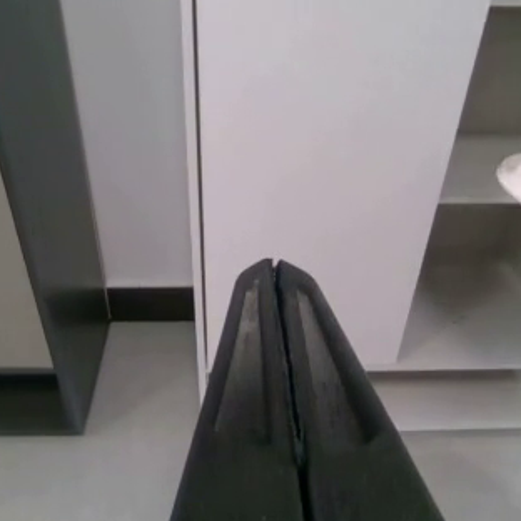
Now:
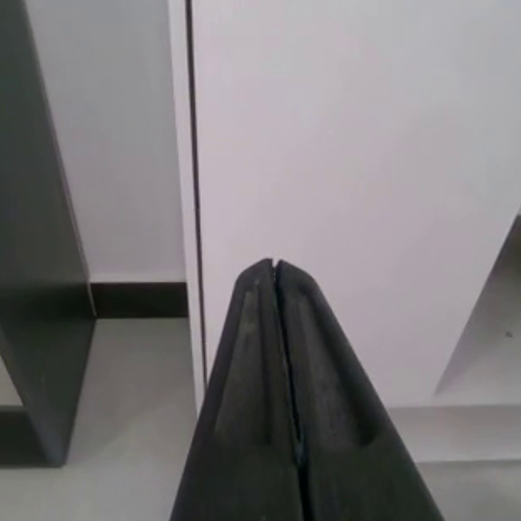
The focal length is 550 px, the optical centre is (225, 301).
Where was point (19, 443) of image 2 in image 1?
[47, 414]
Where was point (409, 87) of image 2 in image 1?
[350, 92]
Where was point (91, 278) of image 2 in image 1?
[107, 283]
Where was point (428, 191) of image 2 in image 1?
[371, 171]
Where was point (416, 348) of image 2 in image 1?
[377, 311]
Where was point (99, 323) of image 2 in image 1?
[112, 325]
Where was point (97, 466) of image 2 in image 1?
[112, 436]
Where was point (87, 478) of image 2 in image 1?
[103, 445]
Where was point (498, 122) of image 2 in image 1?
[416, 118]
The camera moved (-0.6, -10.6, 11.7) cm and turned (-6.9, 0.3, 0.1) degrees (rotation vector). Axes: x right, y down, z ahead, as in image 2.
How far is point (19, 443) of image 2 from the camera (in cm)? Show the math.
In image 1: (47, 414)
Lens distortion: small
With the camera's turn undone = (47, 414) rotated by (6.9, -0.3, -0.1) degrees = (47, 347)
Shift in y = 347 - 443 = -96 px
Pixels from centre = 347 - 301 = 46 px
Depth = (focal length · move down - pixels from centre · move ahead) / shift = (550 · (-10.6) - 46 · 11.7) / (-96) = (-5830 - 538.2) / (-96) = -6368.2 / (-96) = 66.3 cm
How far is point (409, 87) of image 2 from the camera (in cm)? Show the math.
In image 1: (350, 92)
Lens distortion: small
With the camera's turn undone = (350, 92) rotated by (6.9, -0.3, -0.1) degrees = (353, 12)
Shift in y = 12 - 87 = -75 px
Pixels from centre = 12 - 301 = -289 px
Depth = (focal length · move down - pixels from centre · move ahead) / shift = (550 · (-10.6) - (-289) · 11.7) / (-75) = (-5830 - (-3381.3)) / (-75) = -2448.7 / (-75) = 32.6 cm
